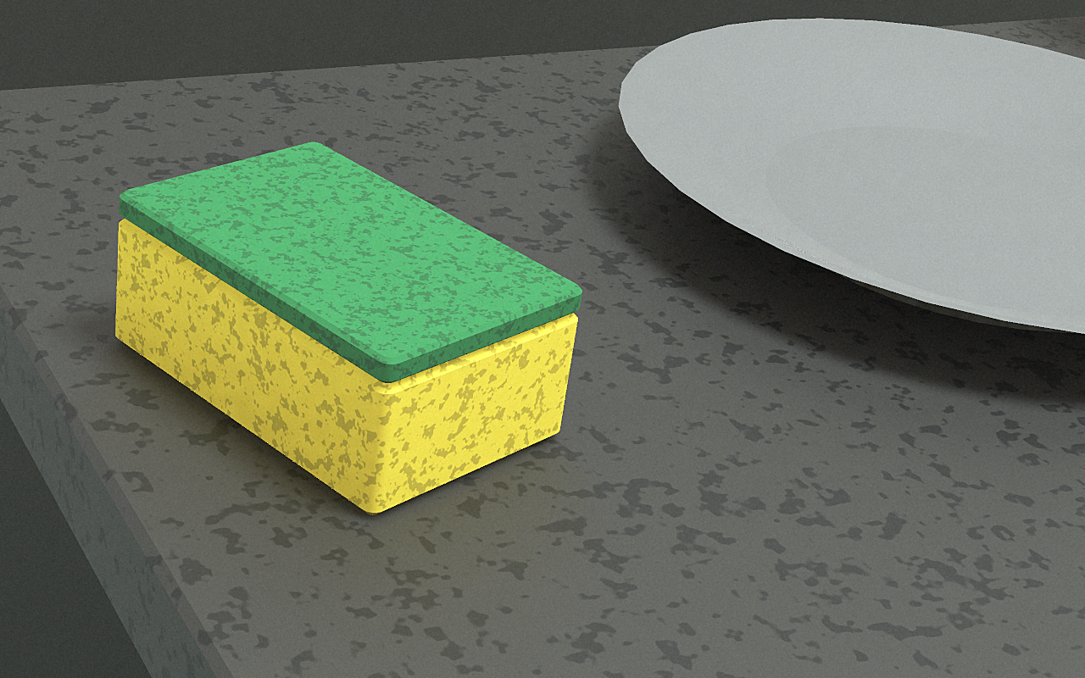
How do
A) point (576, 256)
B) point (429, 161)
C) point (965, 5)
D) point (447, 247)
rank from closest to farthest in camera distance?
1. point (447, 247)
2. point (576, 256)
3. point (429, 161)
4. point (965, 5)

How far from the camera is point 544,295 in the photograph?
0.416 meters

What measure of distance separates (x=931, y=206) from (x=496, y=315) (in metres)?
0.218

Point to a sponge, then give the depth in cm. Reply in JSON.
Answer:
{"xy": [345, 320], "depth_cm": 39.4}

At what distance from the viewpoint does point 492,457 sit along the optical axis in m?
0.422

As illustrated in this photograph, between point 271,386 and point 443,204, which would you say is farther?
point 443,204

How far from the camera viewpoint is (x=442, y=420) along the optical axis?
1.322ft

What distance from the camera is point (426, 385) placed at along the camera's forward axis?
1.291 ft

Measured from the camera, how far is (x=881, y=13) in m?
1.113

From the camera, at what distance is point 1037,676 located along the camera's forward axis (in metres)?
0.385

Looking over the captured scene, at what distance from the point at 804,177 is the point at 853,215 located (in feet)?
0.088

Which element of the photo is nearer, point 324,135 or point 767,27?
point 324,135

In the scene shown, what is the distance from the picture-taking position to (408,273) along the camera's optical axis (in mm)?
417

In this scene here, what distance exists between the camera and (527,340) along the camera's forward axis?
41.4cm

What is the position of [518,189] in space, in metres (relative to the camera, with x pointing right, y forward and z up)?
(-0.007, 0.558, 0.044)

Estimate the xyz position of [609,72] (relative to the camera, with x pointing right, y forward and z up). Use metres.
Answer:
(0.023, 0.653, 0.091)

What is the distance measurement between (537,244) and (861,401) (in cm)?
10.5

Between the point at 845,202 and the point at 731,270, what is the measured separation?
2.41 inches
